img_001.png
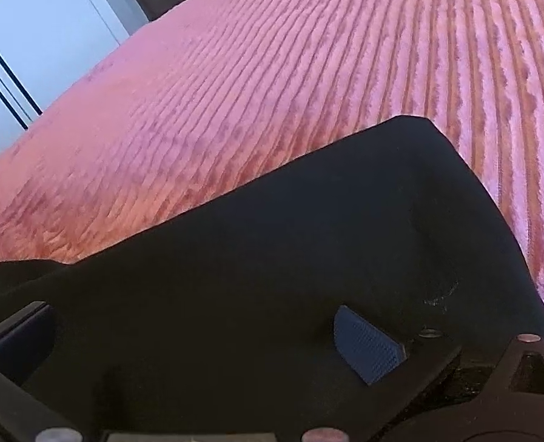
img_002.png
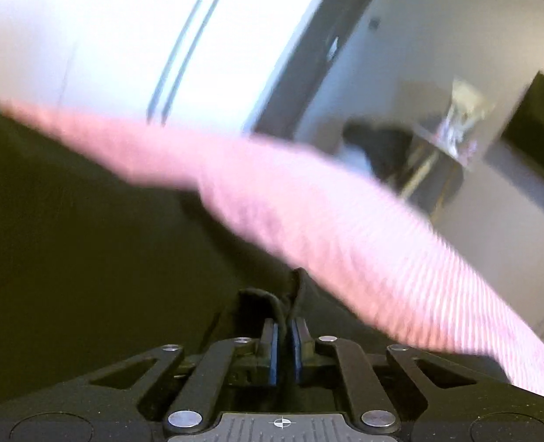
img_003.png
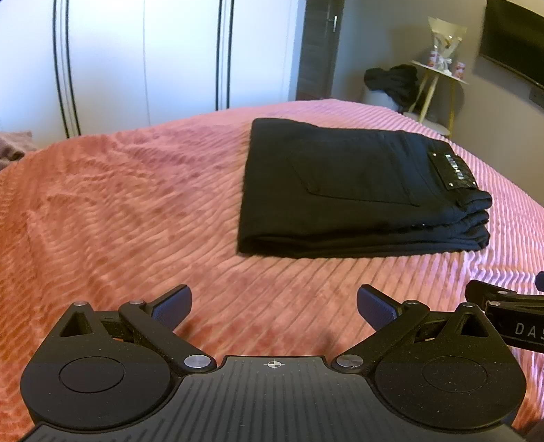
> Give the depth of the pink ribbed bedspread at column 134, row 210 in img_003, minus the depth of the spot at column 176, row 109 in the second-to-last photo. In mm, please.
-1126mm.
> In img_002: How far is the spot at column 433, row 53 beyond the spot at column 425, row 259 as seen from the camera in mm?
1702mm.
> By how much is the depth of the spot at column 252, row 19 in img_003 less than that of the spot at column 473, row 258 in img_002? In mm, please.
785mm.
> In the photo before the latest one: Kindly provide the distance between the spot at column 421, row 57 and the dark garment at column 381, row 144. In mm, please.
999mm.
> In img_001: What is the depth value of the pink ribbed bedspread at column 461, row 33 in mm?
290mm.
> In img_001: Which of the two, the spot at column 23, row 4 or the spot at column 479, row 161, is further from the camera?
The spot at column 23, row 4.
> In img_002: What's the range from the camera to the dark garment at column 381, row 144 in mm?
2227mm.
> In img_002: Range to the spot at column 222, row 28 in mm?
1293mm.
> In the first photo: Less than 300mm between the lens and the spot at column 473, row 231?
Yep.
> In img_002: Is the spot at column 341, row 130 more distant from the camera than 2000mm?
Yep.
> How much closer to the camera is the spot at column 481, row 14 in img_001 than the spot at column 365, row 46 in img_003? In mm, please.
2069mm.
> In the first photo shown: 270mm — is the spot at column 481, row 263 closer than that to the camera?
Yep.
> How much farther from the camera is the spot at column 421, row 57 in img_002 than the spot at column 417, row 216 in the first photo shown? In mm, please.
2189mm.
